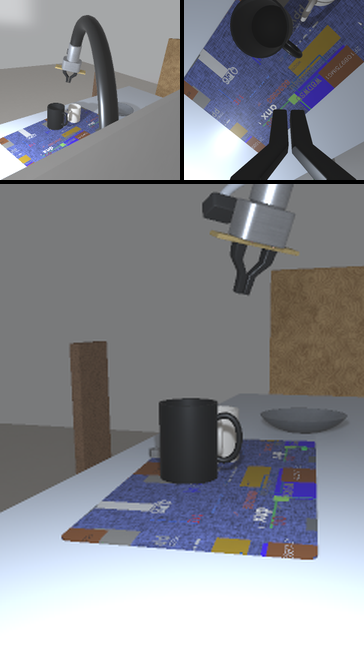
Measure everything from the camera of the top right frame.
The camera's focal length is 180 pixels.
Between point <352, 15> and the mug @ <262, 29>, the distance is 176 millimetres.
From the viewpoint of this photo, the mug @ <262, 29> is 362 millimetres away.
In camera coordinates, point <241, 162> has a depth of 502 millimetres.
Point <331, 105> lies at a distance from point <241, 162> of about 299 millimetres.
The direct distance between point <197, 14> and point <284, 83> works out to 241 millimetres.
